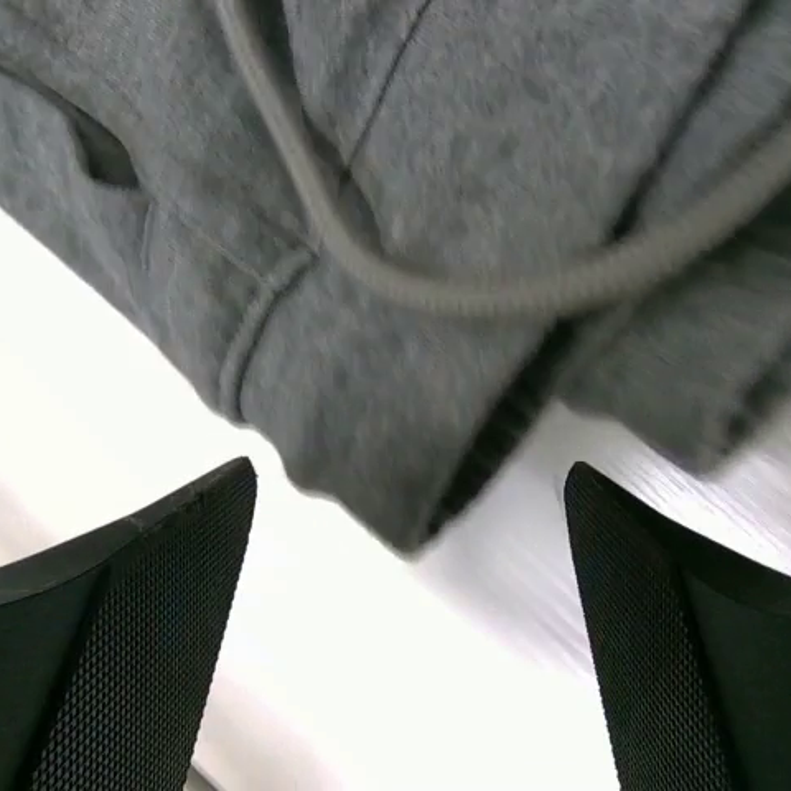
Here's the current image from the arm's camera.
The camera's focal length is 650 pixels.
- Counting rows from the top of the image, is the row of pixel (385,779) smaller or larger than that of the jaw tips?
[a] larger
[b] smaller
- a
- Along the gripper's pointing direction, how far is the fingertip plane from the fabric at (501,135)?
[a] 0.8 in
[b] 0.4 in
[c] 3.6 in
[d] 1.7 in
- b
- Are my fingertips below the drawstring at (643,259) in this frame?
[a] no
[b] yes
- b
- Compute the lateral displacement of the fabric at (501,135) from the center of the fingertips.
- right: 0.6 in
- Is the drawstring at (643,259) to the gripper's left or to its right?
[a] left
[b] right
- b
